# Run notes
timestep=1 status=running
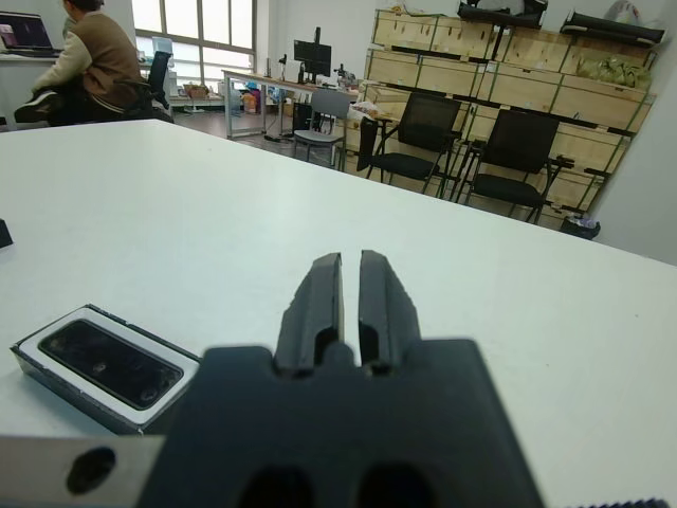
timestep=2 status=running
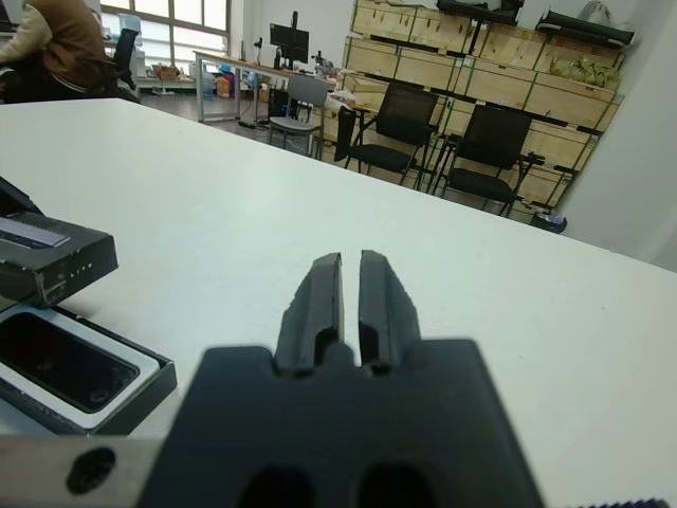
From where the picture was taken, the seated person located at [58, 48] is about 170 cm away.
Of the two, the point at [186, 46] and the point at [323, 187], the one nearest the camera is the point at [323, 187].
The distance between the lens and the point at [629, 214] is 227 cm.
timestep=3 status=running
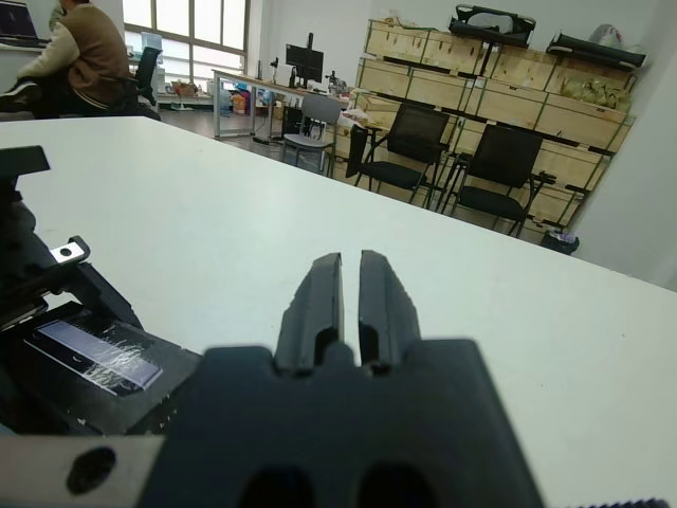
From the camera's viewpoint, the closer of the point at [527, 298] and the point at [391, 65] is the point at [527, 298].
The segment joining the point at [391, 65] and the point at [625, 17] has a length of 188 cm.
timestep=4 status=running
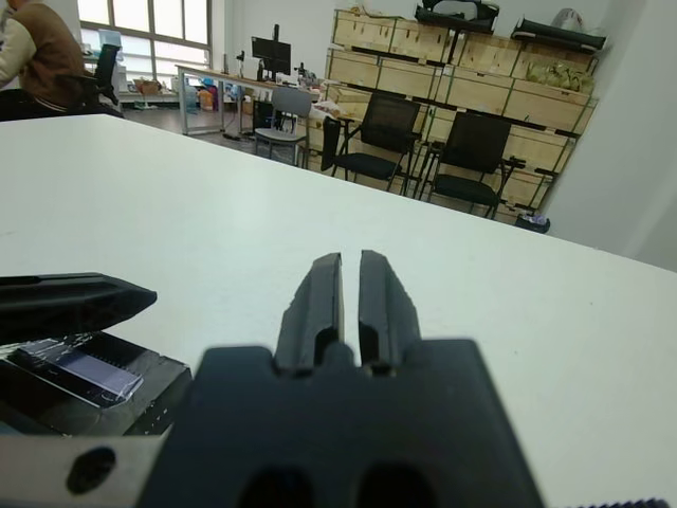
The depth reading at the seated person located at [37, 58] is 166 cm.
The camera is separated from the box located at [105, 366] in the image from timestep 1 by 17 cm.
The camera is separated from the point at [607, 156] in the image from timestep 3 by 240 cm.
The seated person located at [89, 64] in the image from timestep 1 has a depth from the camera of 182 cm.
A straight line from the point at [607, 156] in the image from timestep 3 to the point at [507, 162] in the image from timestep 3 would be 79 cm long.
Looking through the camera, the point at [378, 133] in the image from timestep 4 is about 269 cm away.
